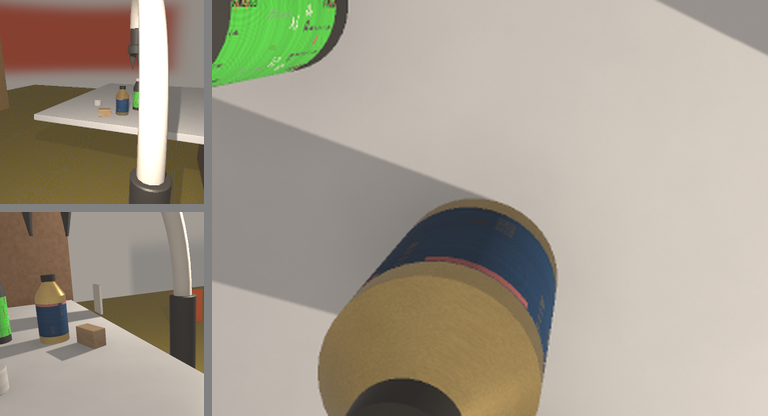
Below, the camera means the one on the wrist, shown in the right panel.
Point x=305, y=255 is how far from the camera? 333 mm
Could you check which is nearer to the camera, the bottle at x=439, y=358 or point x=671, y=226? the bottle at x=439, y=358
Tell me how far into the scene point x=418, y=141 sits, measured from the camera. 317 mm
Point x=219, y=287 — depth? 341 mm
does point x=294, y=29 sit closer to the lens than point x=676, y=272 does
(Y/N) Y
